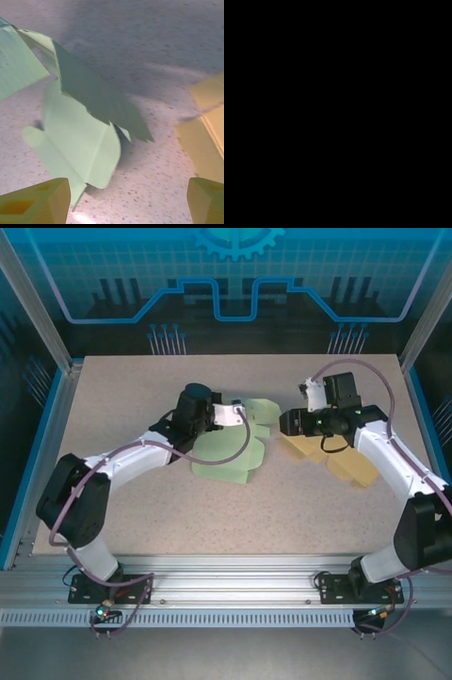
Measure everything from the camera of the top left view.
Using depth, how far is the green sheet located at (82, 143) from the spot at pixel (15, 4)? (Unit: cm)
About 40.7 centimetres

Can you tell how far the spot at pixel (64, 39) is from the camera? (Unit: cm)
About 38.9 centimetres

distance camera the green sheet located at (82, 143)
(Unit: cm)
About 31.5 centimetres

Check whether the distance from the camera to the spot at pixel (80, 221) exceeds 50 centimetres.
No

